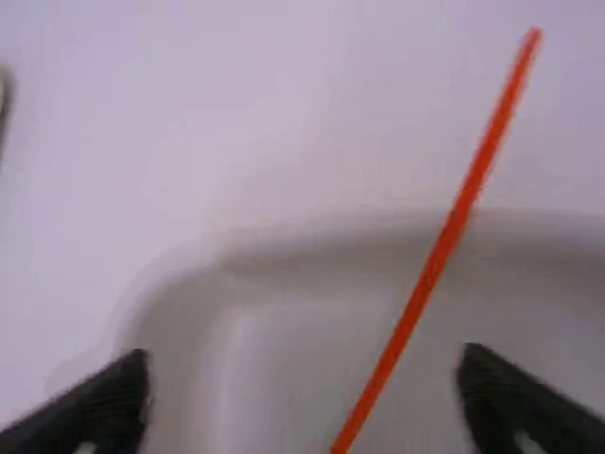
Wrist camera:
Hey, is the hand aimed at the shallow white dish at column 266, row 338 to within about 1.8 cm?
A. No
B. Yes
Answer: A.
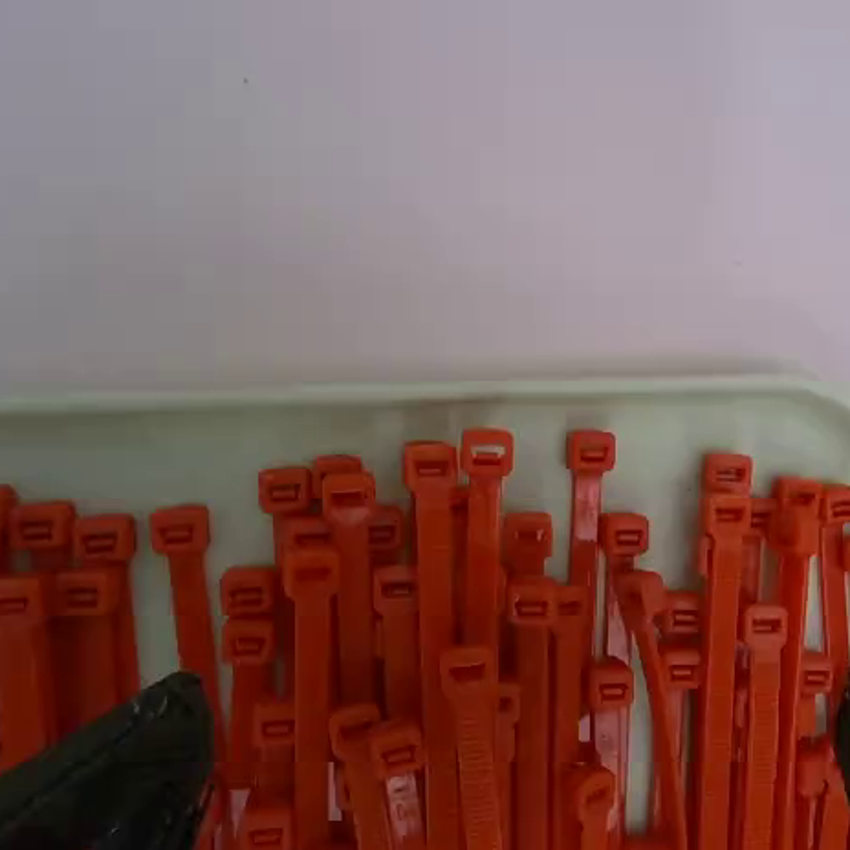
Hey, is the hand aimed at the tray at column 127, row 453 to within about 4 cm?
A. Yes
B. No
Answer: B.
